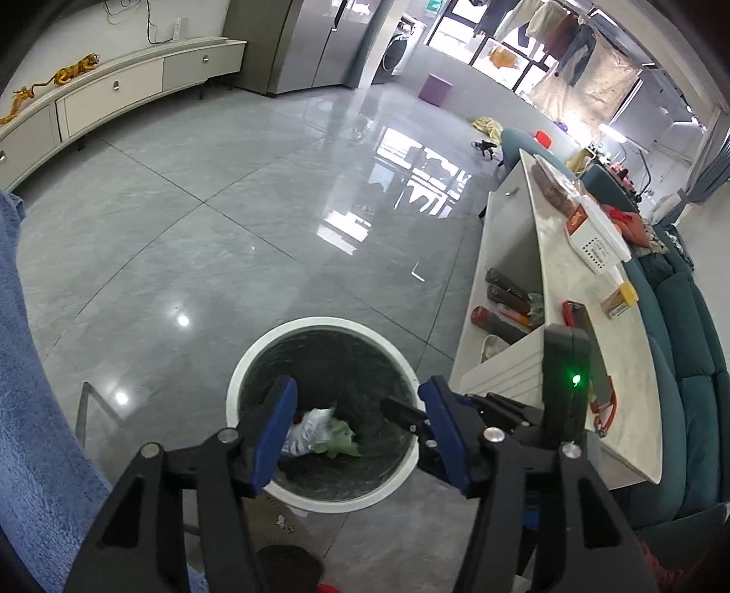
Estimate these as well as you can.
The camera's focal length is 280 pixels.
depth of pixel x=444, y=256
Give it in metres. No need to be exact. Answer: 0.98
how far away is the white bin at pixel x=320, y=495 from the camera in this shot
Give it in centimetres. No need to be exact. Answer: 27
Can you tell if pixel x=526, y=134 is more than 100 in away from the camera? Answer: No.
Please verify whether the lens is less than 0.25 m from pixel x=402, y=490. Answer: No.
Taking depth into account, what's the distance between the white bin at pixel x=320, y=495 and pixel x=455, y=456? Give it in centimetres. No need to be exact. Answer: 27
